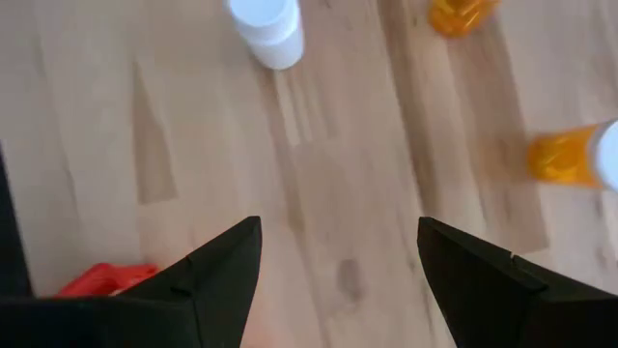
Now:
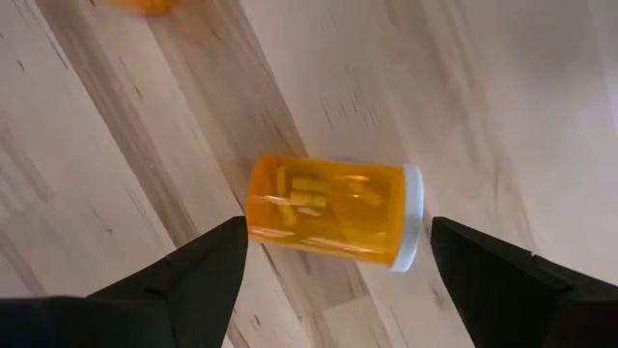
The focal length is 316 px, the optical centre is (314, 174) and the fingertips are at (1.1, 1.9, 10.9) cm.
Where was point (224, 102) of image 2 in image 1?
[480, 96]
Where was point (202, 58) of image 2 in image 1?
[473, 69]
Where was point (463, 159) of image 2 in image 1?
out of view
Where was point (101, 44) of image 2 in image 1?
[411, 47]
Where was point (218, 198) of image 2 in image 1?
[458, 151]
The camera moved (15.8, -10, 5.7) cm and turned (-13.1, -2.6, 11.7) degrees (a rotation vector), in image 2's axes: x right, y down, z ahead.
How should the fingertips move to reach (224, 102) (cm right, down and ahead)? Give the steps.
Match in image 1: (480, 96)
Lens distortion: small
Corrected for the turn = (480, 96) rotated by (13.1, 2.6, -11.7) degrees = (487, -29)
Shift in x = 487 - 224 = 263 px
Pixels from centre = 487 - 314 = 173 px
Depth = (focal length · move right - pixels from centre · move ahead) / shift = (316 · 15.8 - 173 · 5.7) / 263 = (4992.8 - 986.1) / 263 = 4006.7 / 263 = 15.2 cm
Right of the camera = (x - centre x) · depth / focal length = (224 - 314) · 15.2 / 316 = -4.3 cm
Down from the camera = (y - centre y) · depth / focal length = (102 - 174) · 15.2 / 316 = -3.5 cm
From the fingertips = (right, down, depth) - fingertips = (-4.3, -3.5, 15.2) - (1.1, 1.9, 10.9) = (-5.4, -5.4, 4.3) cm
Between the fingers? no
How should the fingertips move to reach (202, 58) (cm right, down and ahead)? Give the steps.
Match in image 1: (473, 69)
Lens distortion: small
Corrected for the turn = (473, 69) rotated by (13.1, 2.6, -11.7) degrees = (477, -61)
Shift in x = 477 - 202 = 275 px
Pixels from centre = 477 - 314 = 163 px
Depth = (focal length · move right - pixels from centre · move ahead) / shift = (316 · 15.8 - 163 · 5.7) / 275 = (4992.8 - 929.1) / 275 = 4063.7 / 275 = 14.8 cm
Right of the camera = (x - centre x) · depth / focal length = (202 - 314) · 14.8 / 316 = -5.2 cm
Down from the camera = (y - centre y) · depth / focal length = (58 - 174) · 14.8 / 316 = -5.4 cm
From the fingertips = (right, down, depth) - fingertips = (-5.2, -5.4, 14.8) - (1.1, 1.9, 10.9) = (-6.3, -7.3, 3.9) cm
Between the fingers? no
